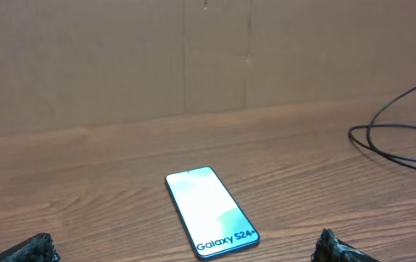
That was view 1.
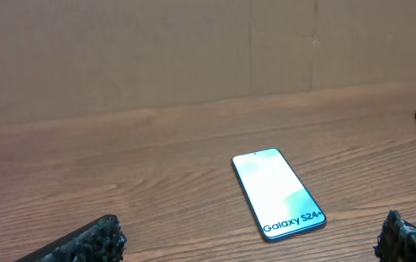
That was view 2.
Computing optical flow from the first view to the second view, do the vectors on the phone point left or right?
Right
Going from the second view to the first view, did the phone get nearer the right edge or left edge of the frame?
Left edge
